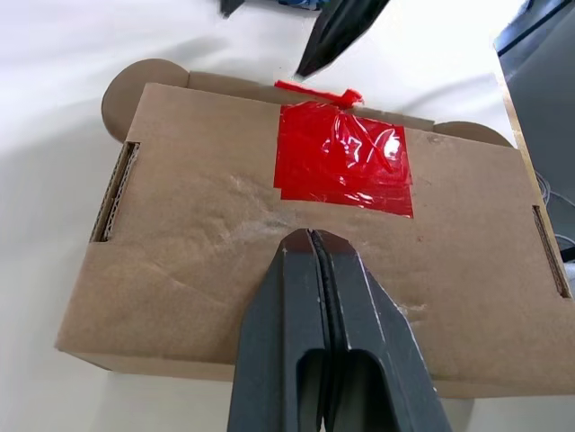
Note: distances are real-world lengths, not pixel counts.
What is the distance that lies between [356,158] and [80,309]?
0.302 feet

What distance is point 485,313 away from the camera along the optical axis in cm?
10.0

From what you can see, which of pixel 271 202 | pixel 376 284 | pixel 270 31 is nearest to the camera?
pixel 376 284

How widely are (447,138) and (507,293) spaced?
0.203 ft

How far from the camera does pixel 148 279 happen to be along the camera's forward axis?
0.089 meters

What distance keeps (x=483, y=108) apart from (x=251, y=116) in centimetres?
16.6

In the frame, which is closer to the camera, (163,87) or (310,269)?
(310,269)

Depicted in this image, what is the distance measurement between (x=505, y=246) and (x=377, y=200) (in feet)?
0.146

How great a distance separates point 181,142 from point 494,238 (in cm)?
10.6

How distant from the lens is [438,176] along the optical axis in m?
0.125

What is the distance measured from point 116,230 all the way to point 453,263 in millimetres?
98

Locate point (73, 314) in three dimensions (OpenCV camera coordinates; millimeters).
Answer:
(-51, 23, 83)

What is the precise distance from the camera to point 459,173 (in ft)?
0.419

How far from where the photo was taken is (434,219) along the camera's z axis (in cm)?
11.5

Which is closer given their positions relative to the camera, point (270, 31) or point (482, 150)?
point (482, 150)

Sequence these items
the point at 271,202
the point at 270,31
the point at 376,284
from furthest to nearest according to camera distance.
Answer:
1. the point at 270,31
2. the point at 271,202
3. the point at 376,284

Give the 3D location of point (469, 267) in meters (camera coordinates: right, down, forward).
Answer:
(0.055, 0.015, 0.107)

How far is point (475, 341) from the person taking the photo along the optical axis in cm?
9.6

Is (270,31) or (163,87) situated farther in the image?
(270,31)

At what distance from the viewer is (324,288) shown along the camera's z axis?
0.228 feet

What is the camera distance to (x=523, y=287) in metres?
0.107

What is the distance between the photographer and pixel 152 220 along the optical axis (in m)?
0.098

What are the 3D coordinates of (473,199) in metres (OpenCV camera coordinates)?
(0.065, -0.006, 0.123)
